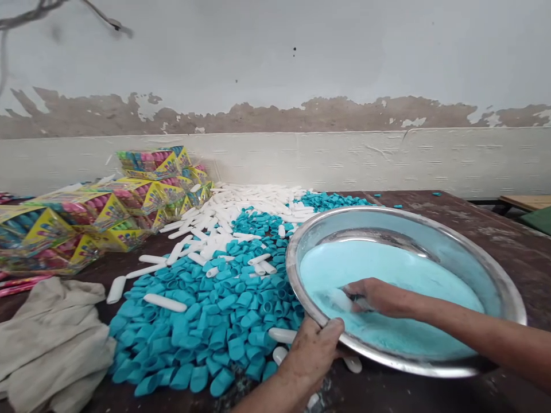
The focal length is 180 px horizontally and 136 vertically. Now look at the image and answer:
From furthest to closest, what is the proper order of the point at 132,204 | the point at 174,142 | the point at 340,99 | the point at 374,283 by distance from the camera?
the point at 174,142 → the point at 340,99 → the point at 132,204 → the point at 374,283

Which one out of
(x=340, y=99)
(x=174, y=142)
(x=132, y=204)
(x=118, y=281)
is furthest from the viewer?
(x=174, y=142)

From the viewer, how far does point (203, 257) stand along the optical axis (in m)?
0.459

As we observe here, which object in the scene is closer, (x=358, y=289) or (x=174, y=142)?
(x=358, y=289)

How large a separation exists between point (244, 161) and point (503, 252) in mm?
1033

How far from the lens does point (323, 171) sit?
89.9cm

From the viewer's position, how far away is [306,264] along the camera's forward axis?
398 mm

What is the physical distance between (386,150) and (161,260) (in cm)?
106.4

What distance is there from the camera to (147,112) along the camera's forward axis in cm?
76.1

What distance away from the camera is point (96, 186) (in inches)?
23.07

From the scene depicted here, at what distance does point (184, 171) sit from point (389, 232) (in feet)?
2.662

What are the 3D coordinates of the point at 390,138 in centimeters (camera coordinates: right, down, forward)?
(53.0, -41.0, 80.3)

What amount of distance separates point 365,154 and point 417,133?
0.243 meters

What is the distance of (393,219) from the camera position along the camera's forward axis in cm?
42.8

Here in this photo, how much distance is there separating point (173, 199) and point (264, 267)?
49.1cm

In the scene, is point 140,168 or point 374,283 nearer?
point 374,283

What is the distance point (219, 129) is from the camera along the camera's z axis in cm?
79.6

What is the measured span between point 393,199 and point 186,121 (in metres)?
1.065

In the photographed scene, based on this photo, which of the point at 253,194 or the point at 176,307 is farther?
the point at 253,194

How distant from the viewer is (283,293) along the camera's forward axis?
0.358 metres

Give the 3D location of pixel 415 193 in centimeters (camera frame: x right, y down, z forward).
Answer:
(77.2, -9.2, 95.4)

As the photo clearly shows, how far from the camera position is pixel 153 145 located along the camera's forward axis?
34.38 inches

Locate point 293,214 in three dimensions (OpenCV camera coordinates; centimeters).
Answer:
(7.4, 4.3, 69.6)
